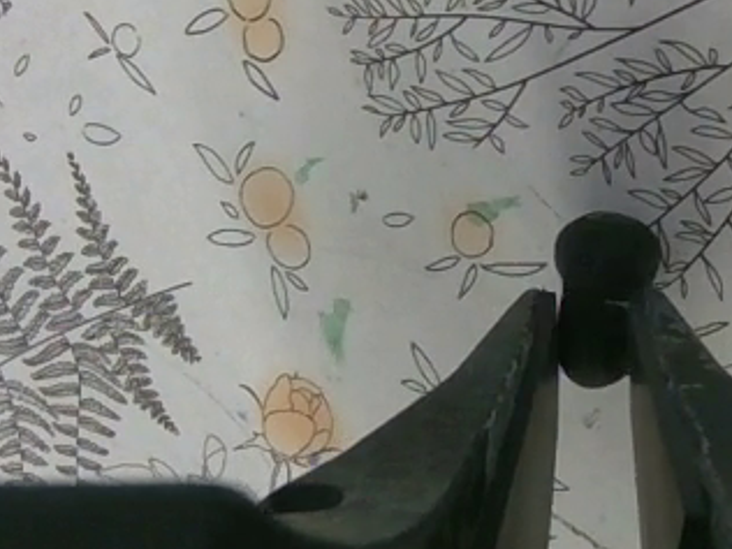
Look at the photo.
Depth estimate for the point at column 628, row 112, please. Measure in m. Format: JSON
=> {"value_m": 0.15}
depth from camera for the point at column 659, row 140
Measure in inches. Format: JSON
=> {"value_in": 6}
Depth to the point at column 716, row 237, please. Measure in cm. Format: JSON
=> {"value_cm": 15}
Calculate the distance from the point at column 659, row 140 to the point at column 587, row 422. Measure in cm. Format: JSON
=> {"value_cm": 5}
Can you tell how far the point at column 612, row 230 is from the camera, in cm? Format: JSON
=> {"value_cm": 15}
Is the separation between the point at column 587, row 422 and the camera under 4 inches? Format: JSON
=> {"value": false}
